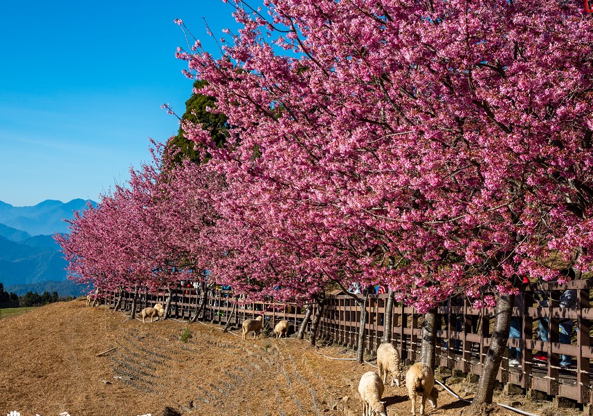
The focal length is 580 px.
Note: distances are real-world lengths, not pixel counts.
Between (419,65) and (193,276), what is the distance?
2015 centimetres

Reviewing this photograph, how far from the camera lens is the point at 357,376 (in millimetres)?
11745

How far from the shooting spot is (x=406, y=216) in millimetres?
8080

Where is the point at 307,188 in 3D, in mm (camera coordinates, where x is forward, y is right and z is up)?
(10231, 196, 352)

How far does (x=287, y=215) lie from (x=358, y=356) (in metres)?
4.68

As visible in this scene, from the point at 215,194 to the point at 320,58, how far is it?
13.4 m

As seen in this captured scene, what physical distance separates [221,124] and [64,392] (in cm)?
1888

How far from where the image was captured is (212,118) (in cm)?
3249

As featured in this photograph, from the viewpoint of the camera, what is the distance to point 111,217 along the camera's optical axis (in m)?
34.8

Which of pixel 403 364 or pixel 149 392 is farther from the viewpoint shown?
pixel 149 392

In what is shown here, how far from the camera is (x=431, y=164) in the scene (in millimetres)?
7327

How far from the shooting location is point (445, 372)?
1097 cm

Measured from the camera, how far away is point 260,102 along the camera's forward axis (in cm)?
998

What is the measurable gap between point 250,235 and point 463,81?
12.8 m

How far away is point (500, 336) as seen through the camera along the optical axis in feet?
28.1

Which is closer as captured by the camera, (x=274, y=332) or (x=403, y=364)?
(x=403, y=364)

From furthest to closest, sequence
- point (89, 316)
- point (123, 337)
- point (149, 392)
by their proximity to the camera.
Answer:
1. point (89, 316)
2. point (123, 337)
3. point (149, 392)

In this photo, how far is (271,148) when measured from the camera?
9896mm

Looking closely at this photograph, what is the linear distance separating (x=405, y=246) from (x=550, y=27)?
3.53 m

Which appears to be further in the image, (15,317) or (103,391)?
(15,317)

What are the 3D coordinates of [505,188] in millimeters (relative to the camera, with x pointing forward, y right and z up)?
(7704, 2795, 265)

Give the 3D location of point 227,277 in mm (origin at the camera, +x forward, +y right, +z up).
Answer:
(21302, -2534, -2568)

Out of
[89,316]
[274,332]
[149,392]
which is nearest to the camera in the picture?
[149,392]
